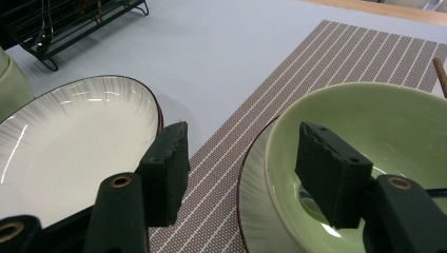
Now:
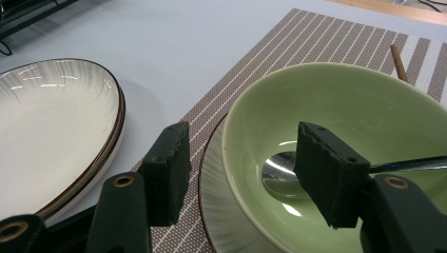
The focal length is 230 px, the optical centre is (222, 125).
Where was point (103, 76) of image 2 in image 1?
[142, 92]
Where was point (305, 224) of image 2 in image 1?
[345, 245]
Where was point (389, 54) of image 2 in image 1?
[430, 68]
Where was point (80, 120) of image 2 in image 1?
[121, 133]
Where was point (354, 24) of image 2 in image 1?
[389, 35]
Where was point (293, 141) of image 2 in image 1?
hidden
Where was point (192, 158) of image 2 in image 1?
[227, 173]
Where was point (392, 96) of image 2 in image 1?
[441, 117]
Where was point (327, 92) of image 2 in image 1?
[367, 111]
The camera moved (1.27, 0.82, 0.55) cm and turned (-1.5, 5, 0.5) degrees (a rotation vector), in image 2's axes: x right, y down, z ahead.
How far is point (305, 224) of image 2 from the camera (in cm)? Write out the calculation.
Match in image 1: (345, 245)
Lens distortion: small
With the camera's turn undone = (345, 245) rotated by (1.5, -5, -0.5) degrees = (320, 232)
Parallax in x = 320 − 305 = 15 px
Pixels from centre = 320 − 222 = 98 px
Depth = (focal length × move right − pixels from centre × move ahead) ÷ parallax = (230 × 1.27 − 98 × 0.55) ÷ 15 = (292.1 − 53.9) ÷ 15 = 238.2 ÷ 15 = 15.9 cm
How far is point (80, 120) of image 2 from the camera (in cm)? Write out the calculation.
Match in image 1: (121, 133)
Lens distortion: small
With the camera's turn undone = (121, 133) rotated by (1.5, -5, -0.5) degrees = (96, 128)
Parallax in x = 96 − 80 = 16 px
Pixels from centre = 96 − 222 = -126 px
Depth = (focal length × move right − pixels from centre × move ahead) ÷ parallax = (230 × 1.27 − (-126) × 0.55) ÷ 16 = (292.1 − (-69.3)) ÷ 16 = 361.4 ÷ 16 = 22.6 cm
